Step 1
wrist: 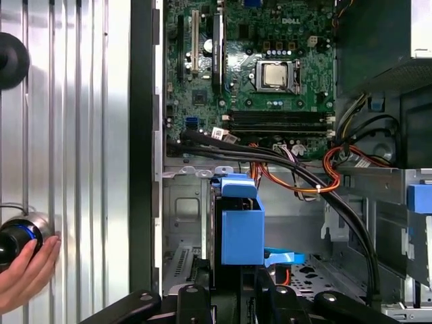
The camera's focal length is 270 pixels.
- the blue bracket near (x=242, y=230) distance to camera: 12.5 centimeters
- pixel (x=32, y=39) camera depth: 39.6 centimeters
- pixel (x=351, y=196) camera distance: 35.4 centimeters
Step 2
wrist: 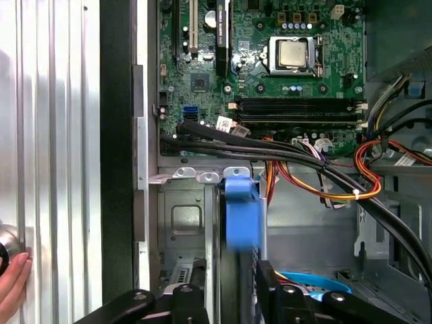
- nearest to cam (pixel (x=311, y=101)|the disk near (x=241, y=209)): the disk near (x=241, y=209)
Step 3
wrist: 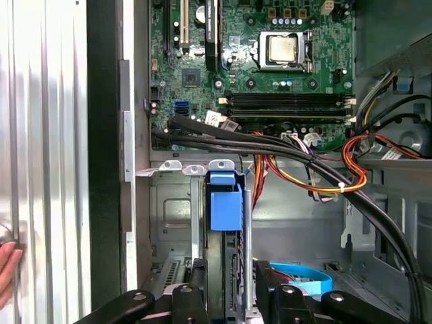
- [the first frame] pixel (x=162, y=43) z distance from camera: 23.6 centimeters
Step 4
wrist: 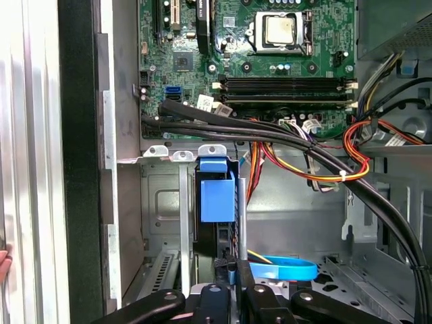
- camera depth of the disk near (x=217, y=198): 16.3 centimeters
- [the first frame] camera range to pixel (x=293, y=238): 40.3 centimeters
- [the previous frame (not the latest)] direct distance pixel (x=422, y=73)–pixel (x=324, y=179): 18.1 centimeters
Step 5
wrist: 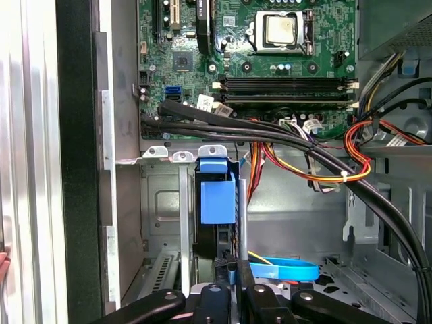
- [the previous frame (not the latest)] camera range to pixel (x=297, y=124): 28.9 centimeters
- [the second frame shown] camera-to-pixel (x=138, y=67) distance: 16.1 centimeters
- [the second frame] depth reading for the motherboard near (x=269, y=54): 31.0 centimeters
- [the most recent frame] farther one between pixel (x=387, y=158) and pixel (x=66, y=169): pixel (x=387, y=158)
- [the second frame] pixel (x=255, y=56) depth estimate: 31.4 centimeters
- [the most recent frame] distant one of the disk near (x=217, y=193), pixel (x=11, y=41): pixel (x=11, y=41)
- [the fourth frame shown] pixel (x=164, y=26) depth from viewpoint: 29.4 centimeters
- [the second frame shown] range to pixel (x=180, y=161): 32.1 centimeters
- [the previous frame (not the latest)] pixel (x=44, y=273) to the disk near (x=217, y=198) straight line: 28.8 centimeters
